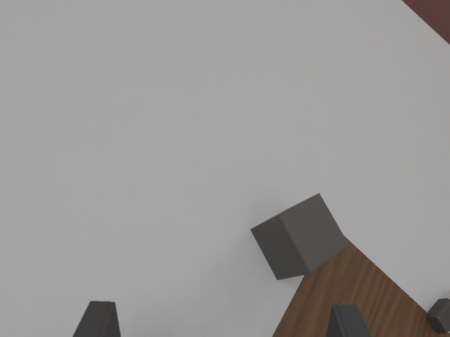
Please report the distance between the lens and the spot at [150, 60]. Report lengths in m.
The depth is 0.235 m.
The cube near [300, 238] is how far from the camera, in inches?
Roughly 7.4 in.
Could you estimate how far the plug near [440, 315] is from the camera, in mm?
It's 239 mm away.
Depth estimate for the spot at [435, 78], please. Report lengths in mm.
Estimated at 377 mm.
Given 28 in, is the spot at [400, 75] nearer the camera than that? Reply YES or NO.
YES.
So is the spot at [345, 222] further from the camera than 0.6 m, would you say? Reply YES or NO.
NO.
